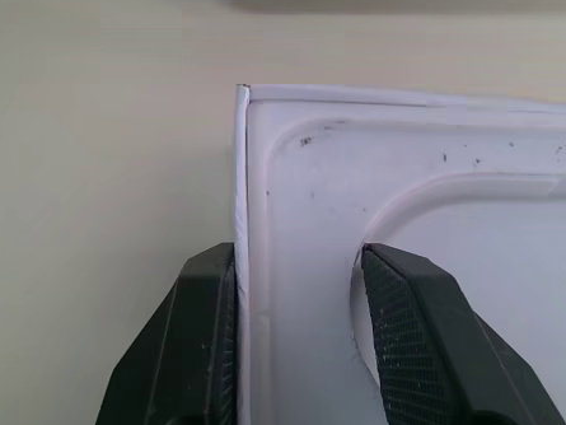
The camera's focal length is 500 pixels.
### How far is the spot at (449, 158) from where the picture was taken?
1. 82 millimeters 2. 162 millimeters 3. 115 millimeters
3

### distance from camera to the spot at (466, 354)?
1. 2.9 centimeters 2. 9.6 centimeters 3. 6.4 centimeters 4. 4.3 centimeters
3

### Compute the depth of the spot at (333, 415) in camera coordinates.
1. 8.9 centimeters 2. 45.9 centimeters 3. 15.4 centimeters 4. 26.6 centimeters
1

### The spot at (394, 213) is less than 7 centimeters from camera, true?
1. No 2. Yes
1

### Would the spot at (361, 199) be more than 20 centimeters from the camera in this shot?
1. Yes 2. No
2

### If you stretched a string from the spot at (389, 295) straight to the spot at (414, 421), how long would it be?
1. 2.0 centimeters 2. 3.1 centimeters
1

